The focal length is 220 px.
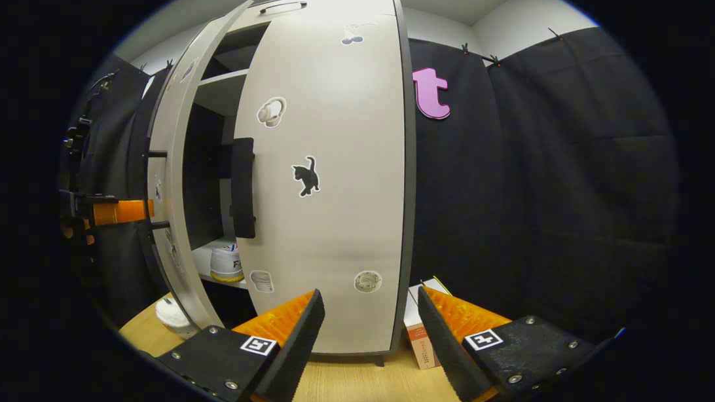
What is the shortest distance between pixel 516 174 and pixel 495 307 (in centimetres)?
73.1

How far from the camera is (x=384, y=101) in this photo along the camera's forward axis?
26.5cm

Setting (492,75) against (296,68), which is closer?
(296,68)

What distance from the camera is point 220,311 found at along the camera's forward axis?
0.445 metres

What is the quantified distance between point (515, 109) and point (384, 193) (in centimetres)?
92.3

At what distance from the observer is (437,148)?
30.45 inches

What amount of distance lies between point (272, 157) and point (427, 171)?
25.76 inches

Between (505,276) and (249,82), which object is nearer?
(249,82)

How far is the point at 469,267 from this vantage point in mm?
800

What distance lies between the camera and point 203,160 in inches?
18.64

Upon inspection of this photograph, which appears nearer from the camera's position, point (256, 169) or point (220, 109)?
point (256, 169)

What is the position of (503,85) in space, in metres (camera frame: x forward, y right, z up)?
(0.702, 0.731, 0.651)

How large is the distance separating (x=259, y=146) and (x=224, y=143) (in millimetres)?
453

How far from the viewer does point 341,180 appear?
0.893ft

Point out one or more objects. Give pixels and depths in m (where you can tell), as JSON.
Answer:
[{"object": "shoe cabinet", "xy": [220, 83], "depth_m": 0.310}, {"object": "small carton", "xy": [422, 339], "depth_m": 0.329}, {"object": "wooden floor", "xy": [351, 384]}]

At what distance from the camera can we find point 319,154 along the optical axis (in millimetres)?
265

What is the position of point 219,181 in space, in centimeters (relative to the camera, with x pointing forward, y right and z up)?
(57.8, -45.3, 6.6)

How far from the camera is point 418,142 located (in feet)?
2.533
